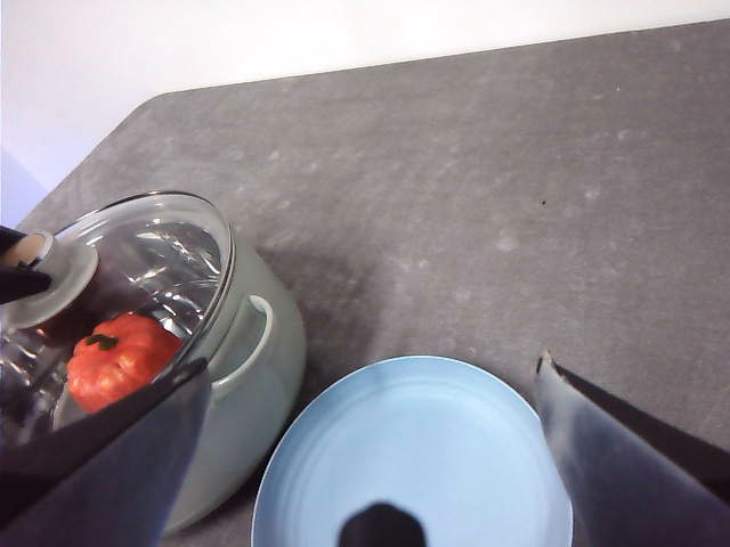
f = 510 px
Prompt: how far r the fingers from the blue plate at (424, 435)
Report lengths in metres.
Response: 0.242 m

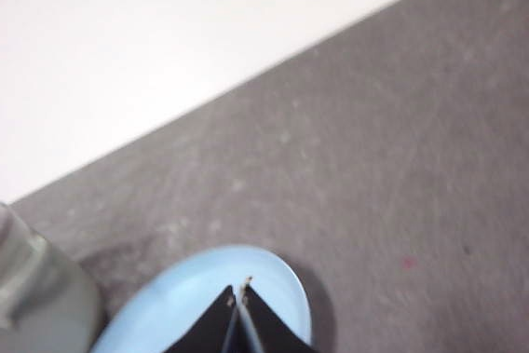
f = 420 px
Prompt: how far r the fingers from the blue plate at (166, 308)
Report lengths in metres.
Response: 0.258 m

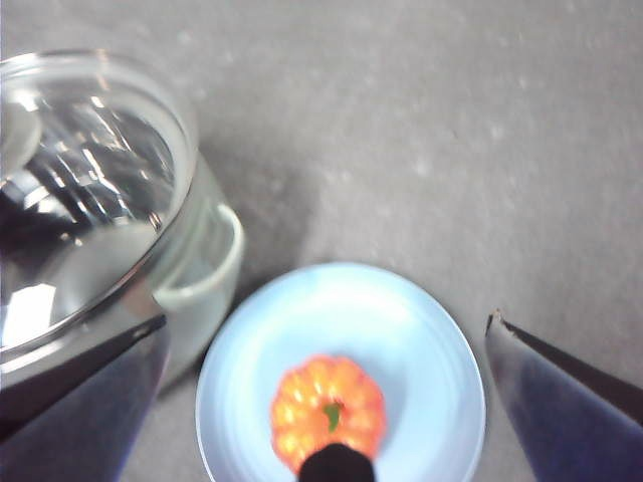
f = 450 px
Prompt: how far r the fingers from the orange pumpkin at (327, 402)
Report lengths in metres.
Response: 0.165 m

